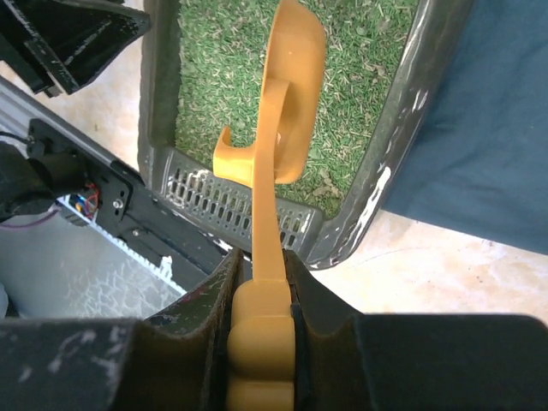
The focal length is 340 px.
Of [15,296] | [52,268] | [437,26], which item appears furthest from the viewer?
[15,296]

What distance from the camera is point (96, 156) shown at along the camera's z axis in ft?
1.584

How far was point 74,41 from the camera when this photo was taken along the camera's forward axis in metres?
0.230

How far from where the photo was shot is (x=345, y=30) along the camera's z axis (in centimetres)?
29.5

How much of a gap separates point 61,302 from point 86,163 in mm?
316

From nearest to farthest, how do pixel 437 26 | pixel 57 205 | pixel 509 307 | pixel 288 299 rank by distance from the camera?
pixel 288 299, pixel 437 26, pixel 509 307, pixel 57 205

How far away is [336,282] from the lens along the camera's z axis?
0.417 meters

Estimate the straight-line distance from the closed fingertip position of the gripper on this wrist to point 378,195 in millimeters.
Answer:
168

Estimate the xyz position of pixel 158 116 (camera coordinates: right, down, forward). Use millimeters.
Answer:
(-125, -99, 364)

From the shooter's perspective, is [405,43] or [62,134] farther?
[62,134]

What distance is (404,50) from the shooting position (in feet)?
0.727

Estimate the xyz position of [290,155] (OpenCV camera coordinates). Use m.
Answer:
(0.009, -0.028, 0.176)

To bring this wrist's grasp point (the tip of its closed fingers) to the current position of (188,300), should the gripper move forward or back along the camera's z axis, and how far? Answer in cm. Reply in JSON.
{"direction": "back", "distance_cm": 6.4}

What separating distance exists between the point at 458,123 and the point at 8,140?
0.648 meters

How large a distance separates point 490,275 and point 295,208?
218mm

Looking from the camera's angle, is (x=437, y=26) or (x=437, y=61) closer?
(x=437, y=26)

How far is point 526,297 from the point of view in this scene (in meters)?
0.341

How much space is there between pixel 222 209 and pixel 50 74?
0.184 m

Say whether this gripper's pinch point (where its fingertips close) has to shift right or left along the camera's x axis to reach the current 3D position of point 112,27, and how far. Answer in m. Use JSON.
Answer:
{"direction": "left", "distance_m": 0.115}

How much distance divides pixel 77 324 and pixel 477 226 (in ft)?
1.145

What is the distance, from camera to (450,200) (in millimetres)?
314

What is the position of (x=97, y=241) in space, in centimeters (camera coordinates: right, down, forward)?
(-28.9, 5.5, 54.5)

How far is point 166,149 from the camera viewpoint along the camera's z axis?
35.3 cm

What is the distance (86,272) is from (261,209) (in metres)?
0.570

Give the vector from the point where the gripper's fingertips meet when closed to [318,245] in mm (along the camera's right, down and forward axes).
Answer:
(45, 14, 166)

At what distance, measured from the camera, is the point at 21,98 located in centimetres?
50.4
